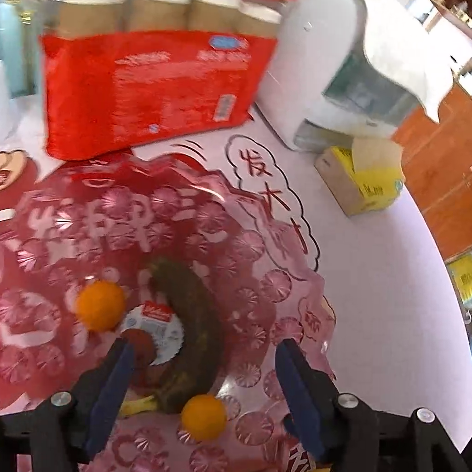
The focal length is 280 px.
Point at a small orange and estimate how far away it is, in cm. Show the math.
Position in the image: (99, 304)
Endpoints: (100, 280), (100, 331)
Span in pixels = 331 - 280 = 51 px
Physical span ≈ 3.9 cm
Distance = focal length · physical span / span in pixels = 280 · 3.9 / 51 = 21.4 cm
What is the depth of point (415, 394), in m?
0.30
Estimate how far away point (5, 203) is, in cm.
24.5
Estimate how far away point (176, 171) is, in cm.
23.4
